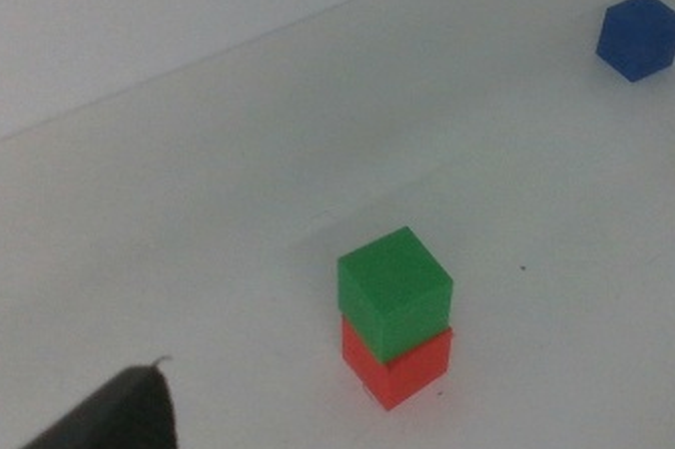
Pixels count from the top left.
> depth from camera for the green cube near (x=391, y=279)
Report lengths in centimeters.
That's 51.8 centimeters.
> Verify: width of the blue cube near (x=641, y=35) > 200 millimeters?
no
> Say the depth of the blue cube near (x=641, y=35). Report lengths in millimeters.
771 millimeters, roughly.
